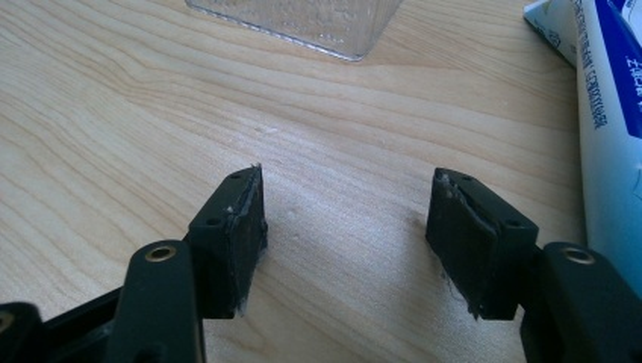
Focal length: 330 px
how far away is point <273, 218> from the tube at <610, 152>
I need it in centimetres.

Approximately 9.8 cm

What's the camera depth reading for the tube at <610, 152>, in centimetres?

Approximately 8.8 cm

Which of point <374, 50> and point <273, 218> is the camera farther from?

Point <374, 50>

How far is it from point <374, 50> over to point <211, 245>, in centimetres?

Approximately 12.1 cm

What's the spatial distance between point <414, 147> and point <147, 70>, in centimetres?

Approximately 11.9 cm

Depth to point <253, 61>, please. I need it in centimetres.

Approximately 14.7 cm

